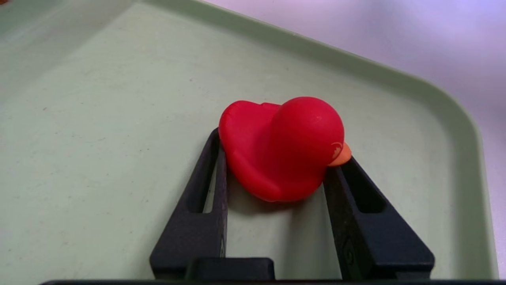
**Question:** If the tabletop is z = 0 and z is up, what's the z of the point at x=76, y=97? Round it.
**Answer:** Its height is 0 cm.

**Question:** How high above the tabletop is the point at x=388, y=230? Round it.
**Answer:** Its height is 3 cm.

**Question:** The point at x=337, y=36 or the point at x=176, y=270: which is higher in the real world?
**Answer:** It's the point at x=176, y=270.

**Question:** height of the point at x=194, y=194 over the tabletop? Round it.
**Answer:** It's 2 cm up.

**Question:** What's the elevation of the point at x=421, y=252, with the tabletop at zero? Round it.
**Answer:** Its height is 4 cm.

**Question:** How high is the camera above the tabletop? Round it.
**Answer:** The camera is at 11 cm.

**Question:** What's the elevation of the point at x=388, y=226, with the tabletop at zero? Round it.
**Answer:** Its height is 3 cm.

